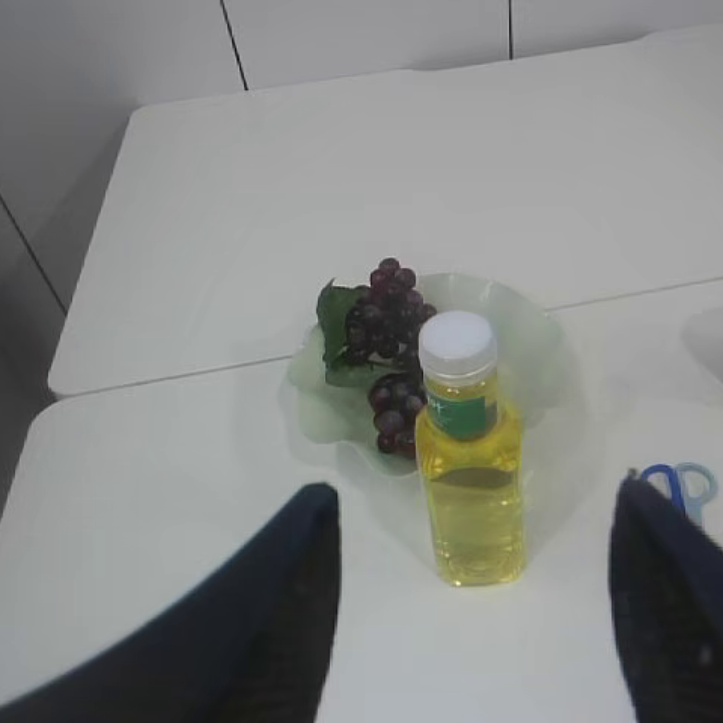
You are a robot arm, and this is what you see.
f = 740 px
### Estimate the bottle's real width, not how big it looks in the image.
5.7 cm

